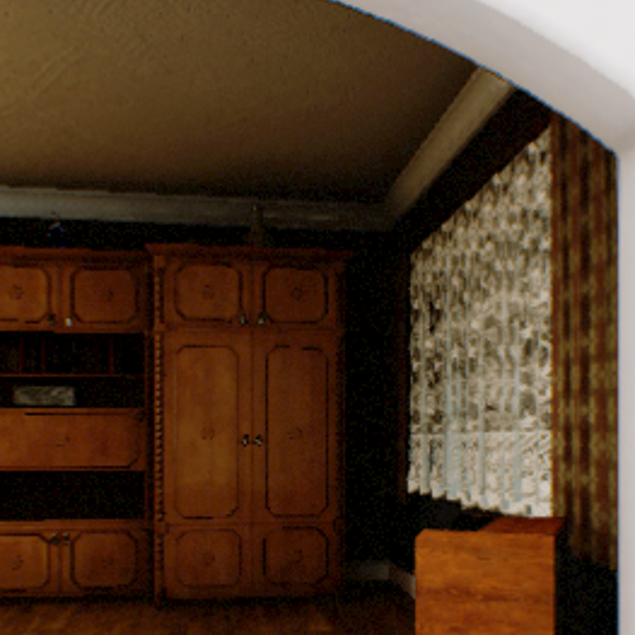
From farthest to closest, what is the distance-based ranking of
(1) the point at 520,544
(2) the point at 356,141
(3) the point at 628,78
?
(2) the point at 356,141 → (1) the point at 520,544 → (3) the point at 628,78

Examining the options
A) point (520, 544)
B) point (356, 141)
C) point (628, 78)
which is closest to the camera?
point (628, 78)

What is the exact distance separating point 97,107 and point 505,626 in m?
3.92

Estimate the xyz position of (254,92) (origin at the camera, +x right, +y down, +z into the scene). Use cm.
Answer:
(-36, -125, 474)

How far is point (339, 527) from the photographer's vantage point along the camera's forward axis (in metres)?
5.50

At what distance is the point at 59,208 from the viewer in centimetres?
650

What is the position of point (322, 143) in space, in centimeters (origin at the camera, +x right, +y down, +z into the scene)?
(4, -112, 549)

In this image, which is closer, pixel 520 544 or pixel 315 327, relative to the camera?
pixel 520 544

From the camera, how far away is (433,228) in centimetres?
519

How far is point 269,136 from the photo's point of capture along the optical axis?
5.37m

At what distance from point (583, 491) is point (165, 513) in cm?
331

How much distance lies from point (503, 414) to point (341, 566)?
6.11 ft

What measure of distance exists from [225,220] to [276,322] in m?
1.37

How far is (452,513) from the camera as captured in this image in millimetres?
4830

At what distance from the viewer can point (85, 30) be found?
408 cm

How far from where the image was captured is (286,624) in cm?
477

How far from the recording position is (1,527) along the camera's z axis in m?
5.45

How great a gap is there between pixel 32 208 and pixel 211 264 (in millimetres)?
1779

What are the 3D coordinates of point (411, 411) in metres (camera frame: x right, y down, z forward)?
(0.77, 0.80, 6.25)

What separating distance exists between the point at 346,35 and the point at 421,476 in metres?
3.39

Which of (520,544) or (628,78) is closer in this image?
(628,78)

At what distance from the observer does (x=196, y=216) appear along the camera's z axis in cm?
666
